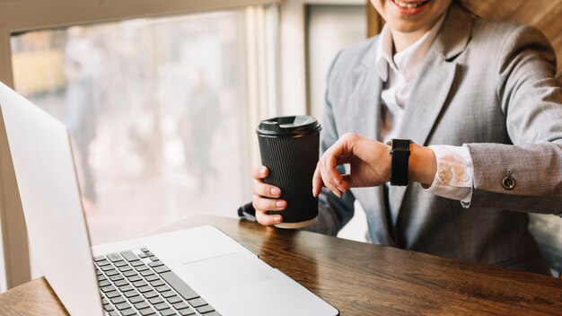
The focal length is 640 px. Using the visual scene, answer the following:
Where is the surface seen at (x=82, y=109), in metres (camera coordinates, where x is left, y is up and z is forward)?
(0.55, 0.14, 1.78)

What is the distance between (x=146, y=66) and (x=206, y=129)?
34cm

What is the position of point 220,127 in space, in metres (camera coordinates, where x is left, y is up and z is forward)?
(0.22, 0.11, 2.28)

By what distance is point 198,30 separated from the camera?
2.12 m

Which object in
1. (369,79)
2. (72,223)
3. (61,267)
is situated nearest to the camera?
(72,223)

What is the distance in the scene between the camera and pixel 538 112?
1179 mm

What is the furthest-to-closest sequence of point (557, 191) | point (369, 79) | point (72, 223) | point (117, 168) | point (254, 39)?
point (254, 39) > point (117, 168) > point (369, 79) > point (557, 191) > point (72, 223)

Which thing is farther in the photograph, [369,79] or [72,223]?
[369,79]

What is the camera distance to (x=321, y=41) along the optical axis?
7.76 ft

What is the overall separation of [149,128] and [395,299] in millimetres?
1246

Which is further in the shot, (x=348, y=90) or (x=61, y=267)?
(x=348, y=90)

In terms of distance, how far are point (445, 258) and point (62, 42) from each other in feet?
3.68

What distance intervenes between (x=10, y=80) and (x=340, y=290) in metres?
0.92

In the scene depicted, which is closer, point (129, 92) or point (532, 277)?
point (532, 277)

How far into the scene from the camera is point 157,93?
79.9 inches

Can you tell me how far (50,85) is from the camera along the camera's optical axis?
1.65m

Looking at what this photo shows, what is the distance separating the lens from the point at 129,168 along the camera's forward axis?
6.42 ft

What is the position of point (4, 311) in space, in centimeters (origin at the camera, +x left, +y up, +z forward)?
(42, -23, 97)

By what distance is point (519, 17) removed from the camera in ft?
5.65

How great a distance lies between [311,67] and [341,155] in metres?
1.34

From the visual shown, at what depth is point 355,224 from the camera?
2.38 m

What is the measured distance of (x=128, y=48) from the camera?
189 centimetres

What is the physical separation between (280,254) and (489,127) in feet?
1.76
